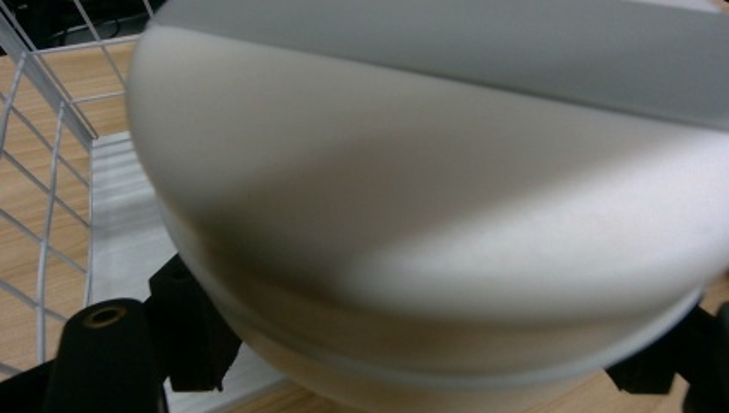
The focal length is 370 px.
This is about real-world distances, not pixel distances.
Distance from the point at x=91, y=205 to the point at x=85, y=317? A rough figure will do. 13 cm.
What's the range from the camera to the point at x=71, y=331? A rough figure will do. 6 cm.
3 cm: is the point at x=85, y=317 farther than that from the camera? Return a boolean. True
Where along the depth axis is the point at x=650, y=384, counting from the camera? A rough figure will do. 8 cm.
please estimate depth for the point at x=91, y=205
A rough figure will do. 17 cm.
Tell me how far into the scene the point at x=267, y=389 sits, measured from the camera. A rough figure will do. 13 cm.
